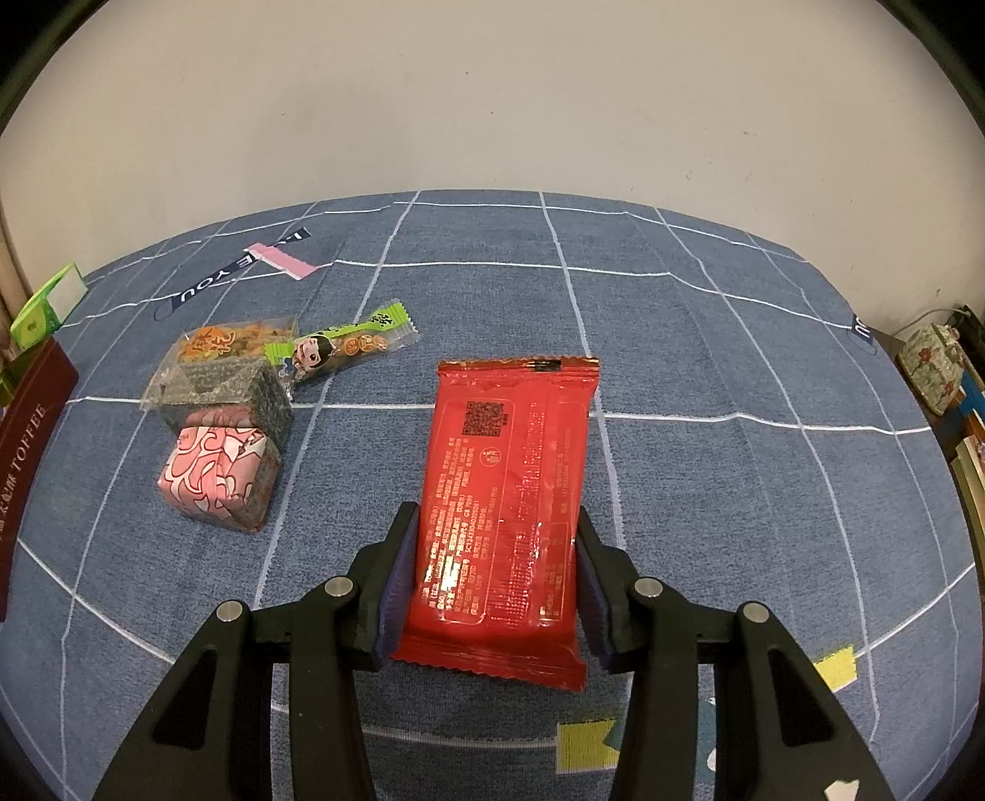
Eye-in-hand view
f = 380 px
- Measure the width of the red snack packet at (511, 469) from the image.
- 4.7cm.
- Pick the farther one: the pink wrapped cube at (216, 487) or the green stick snack at (345, 345).
- The green stick snack.
- Could you work out the distance between the pink wrapped cube at (216, 487) and the red snack packet at (511, 469)?
- 10.3cm.
